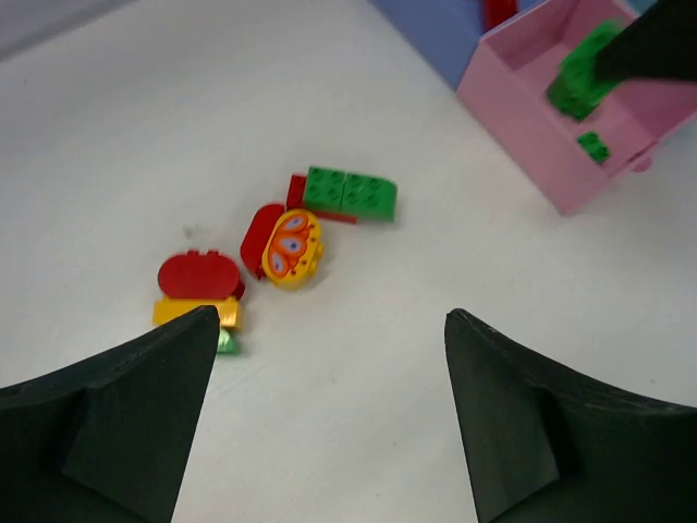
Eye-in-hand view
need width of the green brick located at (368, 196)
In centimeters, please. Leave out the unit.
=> 4.5
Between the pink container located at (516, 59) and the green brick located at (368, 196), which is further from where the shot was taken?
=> pink container
